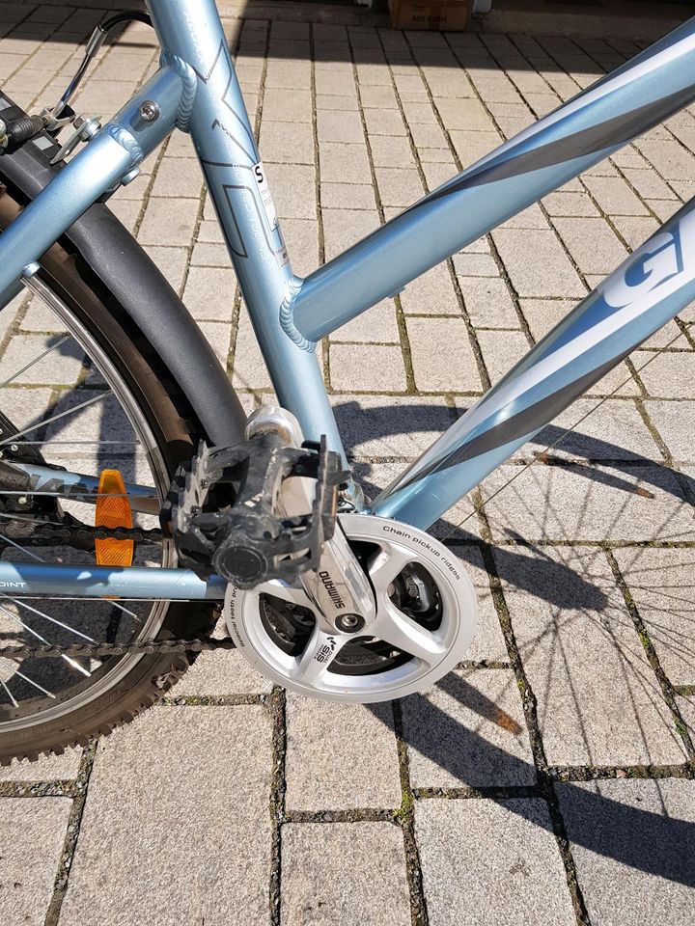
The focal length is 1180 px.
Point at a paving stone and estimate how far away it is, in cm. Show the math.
Location: (584, 660)
Edge pixels: (532, 546), (632, 764)
Size in the image = sqrt((632 - 532)^2 + (764 - 546)^2) = 240 px
Real size ≈ 21.5 cm
Distance = focal length * real size / size in the image = 1180 * 21.5 / 240 = 105.7 cm
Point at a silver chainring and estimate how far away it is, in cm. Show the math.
Location: (376, 645)
Edge pixels: (241, 651), (475, 593)
Size in the image = sqrt((475 - 241)^2 + (651 - 593)^2) = 241 px
Real size ≈ 17.8 cm
Distance = focal length * real size / size in the image = 1180 * 17.8 / 241 = 87.2 cm
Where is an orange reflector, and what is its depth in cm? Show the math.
Location: (113, 519)
Edge pixels: (111, 470), (115, 565)
Size in the image = sqrt((115 - 111)^2 + (565 - 470)^2) = 95 px
Real size ≈ 7.4 cm
Distance = focal length * real size / size in the image = 1180 * 7.4 / 95 = 91.9 cm
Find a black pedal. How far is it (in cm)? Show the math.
Location: (247, 510)
Edge pixels: (166, 531), (344, 479)
Size in the image = sqrt((344 - 166)^2 + (531 - 479)^2) = 185 px
Real size ≈ 11.6 cm
Distance = focal length * real size / size in the image = 1180 * 11.6 / 185 = 74.0 cm
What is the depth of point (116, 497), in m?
0.904
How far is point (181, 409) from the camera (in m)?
0.821
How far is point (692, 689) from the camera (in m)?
1.041
